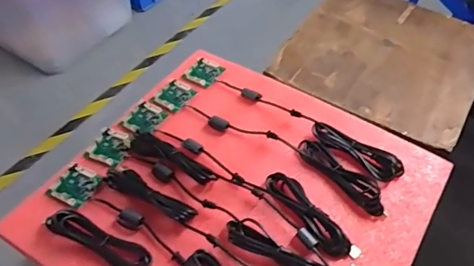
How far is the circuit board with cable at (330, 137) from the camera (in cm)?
72.1
